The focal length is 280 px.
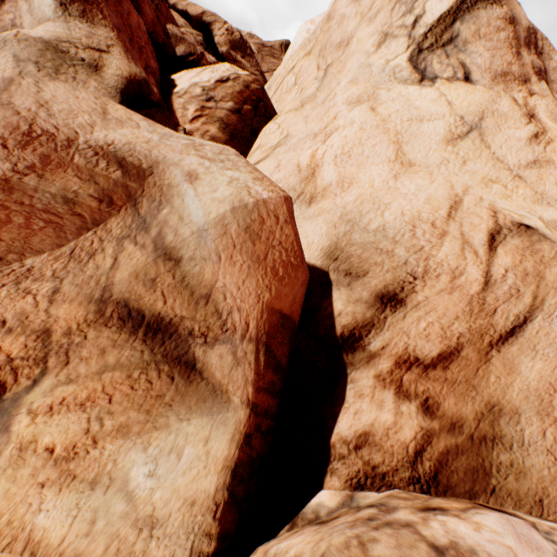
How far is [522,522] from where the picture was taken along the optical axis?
2857mm

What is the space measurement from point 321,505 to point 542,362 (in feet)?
11.5

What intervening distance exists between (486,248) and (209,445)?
4.66 m

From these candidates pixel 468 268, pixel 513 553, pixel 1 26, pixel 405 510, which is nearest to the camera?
pixel 513 553

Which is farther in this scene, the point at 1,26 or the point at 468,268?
the point at 1,26

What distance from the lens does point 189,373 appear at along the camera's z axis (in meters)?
3.41

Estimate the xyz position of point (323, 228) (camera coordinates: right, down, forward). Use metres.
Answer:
(0.81, -0.90, 5.01)

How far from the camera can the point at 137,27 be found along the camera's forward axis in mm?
7352

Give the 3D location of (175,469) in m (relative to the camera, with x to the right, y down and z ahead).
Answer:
(-1.14, 2.11, 3.07)

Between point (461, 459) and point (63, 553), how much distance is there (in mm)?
4529

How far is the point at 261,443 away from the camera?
3.46 metres

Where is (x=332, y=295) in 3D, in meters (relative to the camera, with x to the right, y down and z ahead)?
(0.83, 0.26, 4.23)

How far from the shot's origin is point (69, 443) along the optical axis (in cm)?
306

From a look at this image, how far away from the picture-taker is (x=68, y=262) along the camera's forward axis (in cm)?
379

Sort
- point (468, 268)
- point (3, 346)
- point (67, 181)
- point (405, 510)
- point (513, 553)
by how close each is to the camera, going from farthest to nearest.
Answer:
point (468, 268)
point (67, 181)
point (3, 346)
point (405, 510)
point (513, 553)

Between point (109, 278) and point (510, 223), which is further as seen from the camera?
point (510, 223)

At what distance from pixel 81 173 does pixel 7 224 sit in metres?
1.13

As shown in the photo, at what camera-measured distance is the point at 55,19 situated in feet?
17.4

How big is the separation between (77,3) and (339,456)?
9.52 metres

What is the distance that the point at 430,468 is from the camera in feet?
11.4

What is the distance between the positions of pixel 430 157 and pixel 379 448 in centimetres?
536

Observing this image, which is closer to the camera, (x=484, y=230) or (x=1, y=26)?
(x=484, y=230)

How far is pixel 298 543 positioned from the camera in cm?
273
